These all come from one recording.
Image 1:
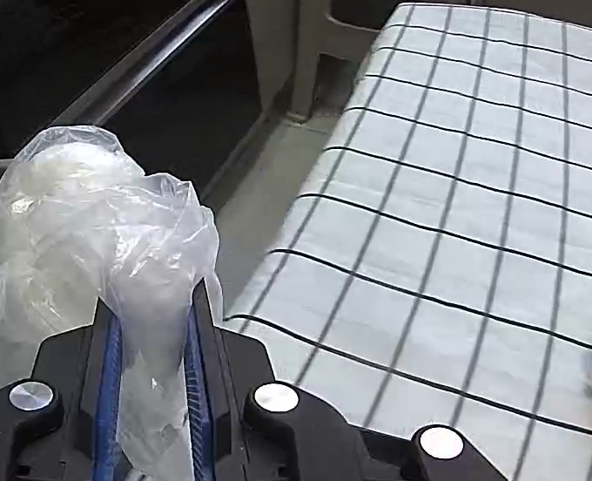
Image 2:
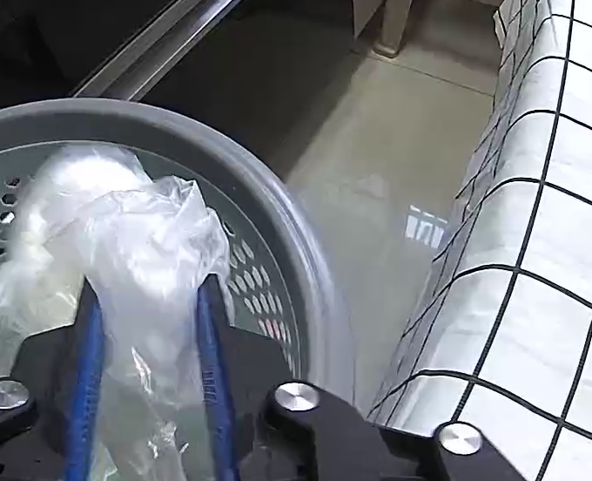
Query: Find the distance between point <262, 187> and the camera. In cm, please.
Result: 19.9cm
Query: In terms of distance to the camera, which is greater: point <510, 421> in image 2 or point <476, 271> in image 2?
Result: point <476, 271> in image 2
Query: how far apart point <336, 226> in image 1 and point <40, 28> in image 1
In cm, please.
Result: 33.5cm
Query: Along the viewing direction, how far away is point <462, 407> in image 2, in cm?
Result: 17.2cm
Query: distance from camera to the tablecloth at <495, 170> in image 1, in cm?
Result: 33.8cm
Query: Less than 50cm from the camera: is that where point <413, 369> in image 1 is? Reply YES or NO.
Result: YES
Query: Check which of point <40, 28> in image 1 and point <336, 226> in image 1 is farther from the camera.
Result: point <40, 28> in image 1
